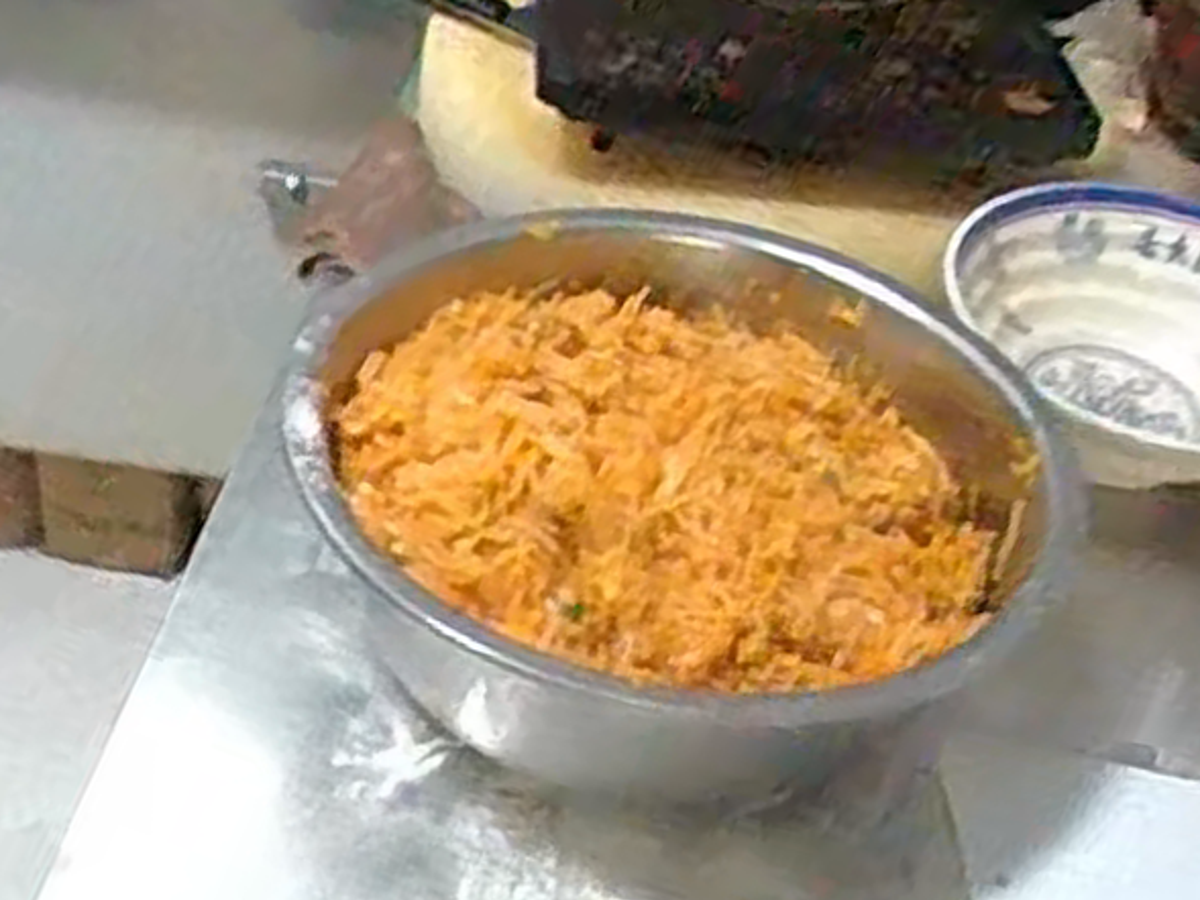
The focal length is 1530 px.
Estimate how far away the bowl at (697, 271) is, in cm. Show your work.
Opposite edges: (294, 481), (1084, 486)
Actual span ≈ 31.4 cm
Span in pixels = sqrt((1084 - 294)^2 + (486 - 481)^2) = 790 px
Depth = focal length * actual span / span in pixels = 1530 * 31.4 / 790 = 60.8 cm
